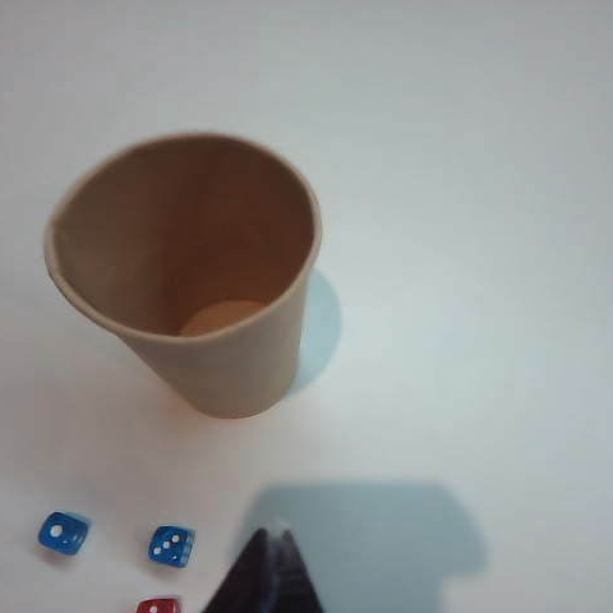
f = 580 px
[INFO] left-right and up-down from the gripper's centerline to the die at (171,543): 1.8 inches left; 3.6 inches down
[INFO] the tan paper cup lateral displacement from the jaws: 1.9 inches left
